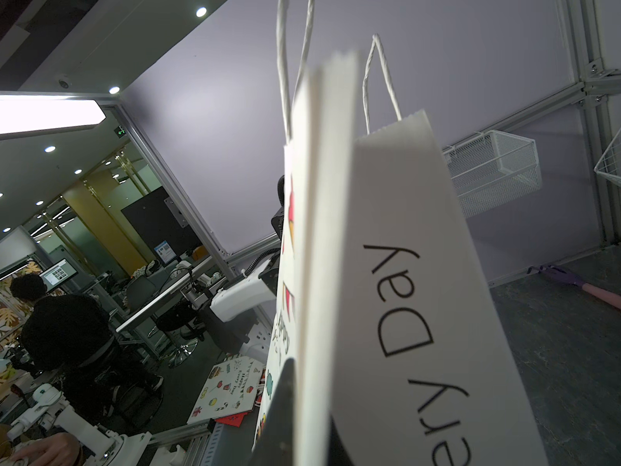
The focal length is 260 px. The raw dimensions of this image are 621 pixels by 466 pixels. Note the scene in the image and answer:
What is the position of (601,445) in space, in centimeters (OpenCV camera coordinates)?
(45.5, 31.1, 44.4)

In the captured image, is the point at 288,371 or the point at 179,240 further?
the point at 179,240

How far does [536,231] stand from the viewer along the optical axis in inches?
28.95

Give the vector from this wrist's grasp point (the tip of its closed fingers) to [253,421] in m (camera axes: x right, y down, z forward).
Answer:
(-0.168, 0.479, 0.692)

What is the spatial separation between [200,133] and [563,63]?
87.9cm

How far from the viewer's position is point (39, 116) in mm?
479

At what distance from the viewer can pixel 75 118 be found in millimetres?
543

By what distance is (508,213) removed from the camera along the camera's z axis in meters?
0.73

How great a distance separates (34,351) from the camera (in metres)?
1.93

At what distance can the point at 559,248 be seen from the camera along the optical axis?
74.4cm

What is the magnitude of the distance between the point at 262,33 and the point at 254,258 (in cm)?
57.7

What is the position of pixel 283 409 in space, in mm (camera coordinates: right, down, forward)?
(-7, 44, 70)

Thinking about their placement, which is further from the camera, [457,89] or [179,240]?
[179,240]

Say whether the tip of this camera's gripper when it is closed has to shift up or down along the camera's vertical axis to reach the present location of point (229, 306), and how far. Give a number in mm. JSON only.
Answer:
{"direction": "down", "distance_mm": 77}

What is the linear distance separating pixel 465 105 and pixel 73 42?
9.119 ft

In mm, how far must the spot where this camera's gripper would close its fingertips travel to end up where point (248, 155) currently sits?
705

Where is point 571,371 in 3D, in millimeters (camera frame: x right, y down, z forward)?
(498, 246, 534)

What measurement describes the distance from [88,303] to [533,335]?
2.90 m

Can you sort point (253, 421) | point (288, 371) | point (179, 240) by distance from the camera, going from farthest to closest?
point (179, 240) > point (253, 421) > point (288, 371)

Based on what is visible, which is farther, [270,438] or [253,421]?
[253,421]

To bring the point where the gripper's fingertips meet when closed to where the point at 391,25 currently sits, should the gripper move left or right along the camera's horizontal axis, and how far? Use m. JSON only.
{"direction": "right", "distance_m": 0.185}

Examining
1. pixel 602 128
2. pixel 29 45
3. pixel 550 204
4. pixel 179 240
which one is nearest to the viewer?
pixel 602 128

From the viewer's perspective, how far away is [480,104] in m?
0.64

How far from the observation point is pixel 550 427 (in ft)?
1.59

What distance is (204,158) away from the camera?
0.74 meters

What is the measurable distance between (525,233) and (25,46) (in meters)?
3.01

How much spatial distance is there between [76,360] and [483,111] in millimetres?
3007
